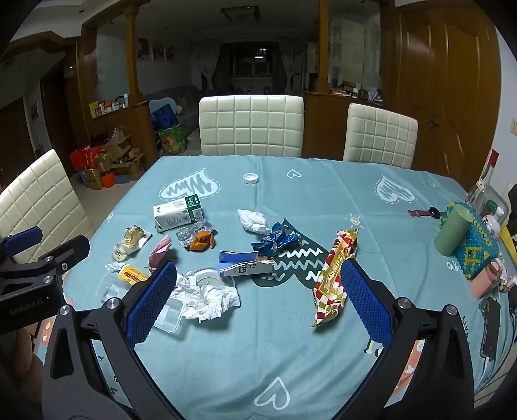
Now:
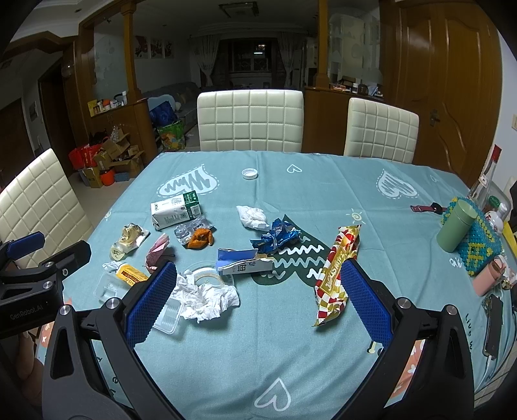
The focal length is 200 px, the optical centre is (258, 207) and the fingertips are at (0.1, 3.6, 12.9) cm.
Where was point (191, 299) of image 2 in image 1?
[193, 300]
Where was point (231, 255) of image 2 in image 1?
[232, 258]
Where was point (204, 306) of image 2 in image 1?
[206, 306]
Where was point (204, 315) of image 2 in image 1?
[205, 315]
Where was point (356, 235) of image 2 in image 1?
[354, 239]
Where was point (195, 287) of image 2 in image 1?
[197, 288]
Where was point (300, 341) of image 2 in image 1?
[299, 342]
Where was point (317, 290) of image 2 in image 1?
[316, 292]
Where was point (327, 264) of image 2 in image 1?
[325, 267]
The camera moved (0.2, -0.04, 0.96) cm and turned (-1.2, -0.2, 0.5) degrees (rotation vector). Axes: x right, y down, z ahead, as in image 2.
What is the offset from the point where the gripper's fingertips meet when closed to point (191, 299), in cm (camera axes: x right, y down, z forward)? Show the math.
In image 1: (193, 300)
Lens distortion: too large to triangulate
Depth by eye: about 23.4 cm
Right of the camera: about -8.9 cm
Down from the camera: about 12.3 cm
Offset = (right, down, depth) - fingertips = (-8.9, 12.3, 23.4) - (0.1, 3.6, 12.9) = (-9.0, 8.7, 10.5) cm
Would closing now pinch that exact spot? no
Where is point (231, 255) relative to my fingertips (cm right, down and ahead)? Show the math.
In image 1: (232, 258)
Lens distortion: small
With the camera's turn undone = (232, 258) rotated by (1.2, 0.2, -0.5) degrees = (233, 254)
Parallax in x = 233 - 231 = 2 px, too small to triangulate
Depth by eye: about 30.6 cm
Right of the camera: about -4.2 cm
Down from the camera: about 7.6 cm
Offset = (right, down, depth) - fingertips = (-4.2, 7.6, 30.6) - (0.1, 3.6, 12.9) = (-4.3, 4.0, 17.7) cm
Would closing now pinch that exact spot? no
